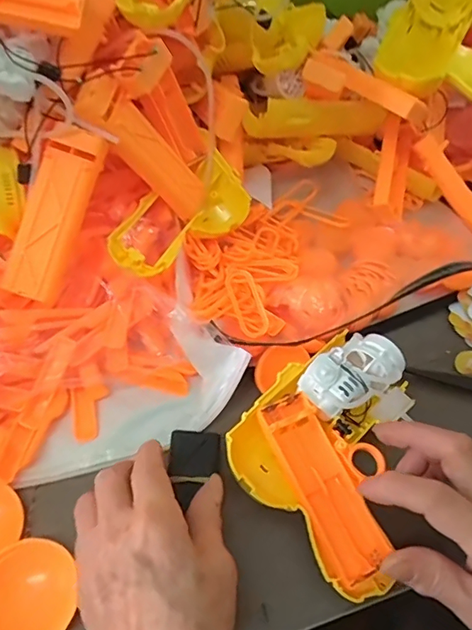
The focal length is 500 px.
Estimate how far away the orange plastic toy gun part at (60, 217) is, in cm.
31.2
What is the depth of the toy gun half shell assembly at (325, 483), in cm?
31.1
